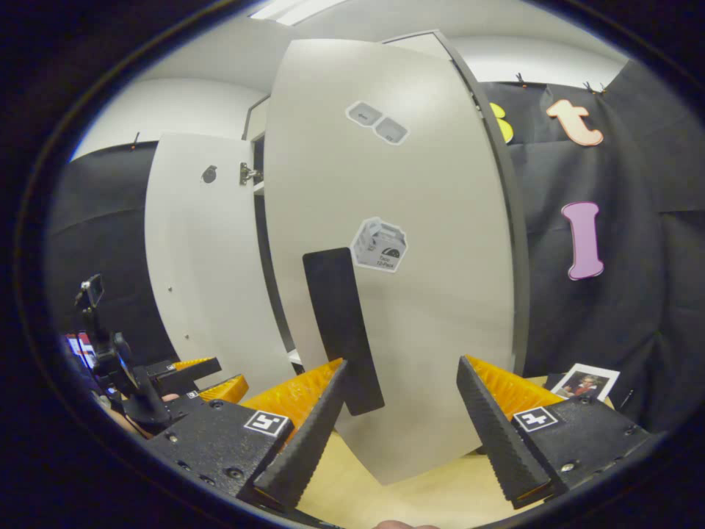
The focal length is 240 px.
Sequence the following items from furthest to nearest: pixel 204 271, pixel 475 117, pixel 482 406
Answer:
pixel 204 271, pixel 475 117, pixel 482 406

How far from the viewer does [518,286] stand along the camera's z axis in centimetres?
22.3

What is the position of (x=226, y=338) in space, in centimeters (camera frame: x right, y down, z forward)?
(-27.1, 16.7, 41.9)

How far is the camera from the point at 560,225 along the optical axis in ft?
1.776

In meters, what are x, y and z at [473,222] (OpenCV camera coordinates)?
(0.122, -0.051, 0.214)

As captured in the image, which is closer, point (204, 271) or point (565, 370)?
point (204, 271)

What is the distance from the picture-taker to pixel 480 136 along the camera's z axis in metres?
0.207

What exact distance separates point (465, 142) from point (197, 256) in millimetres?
494

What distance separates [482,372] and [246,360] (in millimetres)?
483

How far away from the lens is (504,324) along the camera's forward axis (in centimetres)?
23.1

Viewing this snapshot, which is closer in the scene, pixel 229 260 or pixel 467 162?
pixel 467 162

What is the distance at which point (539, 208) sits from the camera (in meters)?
0.582

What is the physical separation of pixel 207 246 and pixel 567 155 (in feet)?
3.550

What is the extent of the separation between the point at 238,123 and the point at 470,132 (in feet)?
2.105

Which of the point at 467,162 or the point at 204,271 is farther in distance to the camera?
the point at 204,271

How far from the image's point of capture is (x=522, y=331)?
22.7cm

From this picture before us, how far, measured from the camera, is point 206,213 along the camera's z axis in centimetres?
42.1

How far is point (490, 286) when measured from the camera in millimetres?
224

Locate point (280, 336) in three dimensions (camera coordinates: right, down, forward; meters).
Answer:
(-0.181, 0.193, 0.528)

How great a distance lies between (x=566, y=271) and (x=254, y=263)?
94.7 cm

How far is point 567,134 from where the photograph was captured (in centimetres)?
42.7

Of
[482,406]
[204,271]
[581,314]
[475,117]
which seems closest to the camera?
[482,406]

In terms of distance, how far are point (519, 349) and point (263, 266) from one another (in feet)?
1.774
